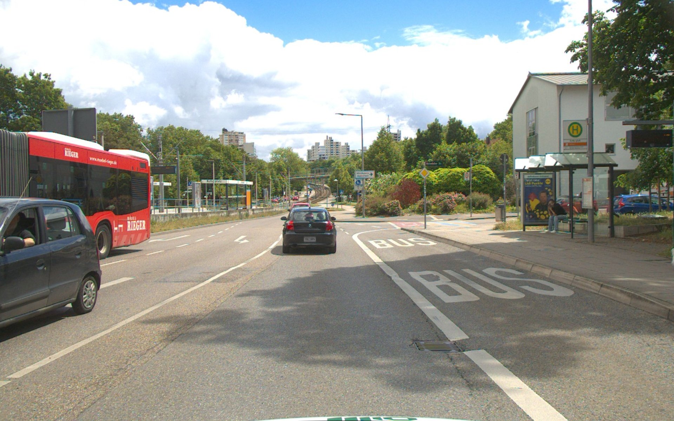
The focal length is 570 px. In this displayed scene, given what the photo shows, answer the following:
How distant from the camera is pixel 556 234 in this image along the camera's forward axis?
19.8 m

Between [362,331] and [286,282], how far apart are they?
4.44 meters

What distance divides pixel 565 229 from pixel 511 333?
1537 centimetres

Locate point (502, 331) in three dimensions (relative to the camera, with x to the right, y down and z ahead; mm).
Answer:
(1936, 1437, 6868)

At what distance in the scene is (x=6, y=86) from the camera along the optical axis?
5220 centimetres

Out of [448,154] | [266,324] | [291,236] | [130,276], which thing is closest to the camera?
[266,324]

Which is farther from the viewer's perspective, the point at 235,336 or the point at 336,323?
the point at 336,323

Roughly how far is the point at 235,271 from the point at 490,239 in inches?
364

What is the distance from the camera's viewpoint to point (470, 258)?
1491 centimetres

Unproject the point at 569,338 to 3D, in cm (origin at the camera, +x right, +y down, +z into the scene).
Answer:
(256, 141, 638)

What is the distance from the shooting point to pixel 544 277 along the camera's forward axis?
11.0m

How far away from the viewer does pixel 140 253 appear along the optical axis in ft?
56.7

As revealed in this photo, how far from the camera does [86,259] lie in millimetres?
7689

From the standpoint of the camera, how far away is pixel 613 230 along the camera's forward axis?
1870cm

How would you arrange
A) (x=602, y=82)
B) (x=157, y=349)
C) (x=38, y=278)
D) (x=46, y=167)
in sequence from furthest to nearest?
(x=602, y=82)
(x=46, y=167)
(x=38, y=278)
(x=157, y=349)

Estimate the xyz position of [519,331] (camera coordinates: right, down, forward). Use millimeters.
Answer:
(2129, 1429, 6829)

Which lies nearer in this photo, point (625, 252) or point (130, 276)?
point (130, 276)

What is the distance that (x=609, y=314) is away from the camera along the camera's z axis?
7.45 metres

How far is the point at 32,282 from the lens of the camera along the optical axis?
6.45 meters

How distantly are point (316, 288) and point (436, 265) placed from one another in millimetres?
4400

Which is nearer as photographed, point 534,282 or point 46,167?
point 534,282

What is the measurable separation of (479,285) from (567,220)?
485 inches

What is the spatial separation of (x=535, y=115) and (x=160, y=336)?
58.0 meters
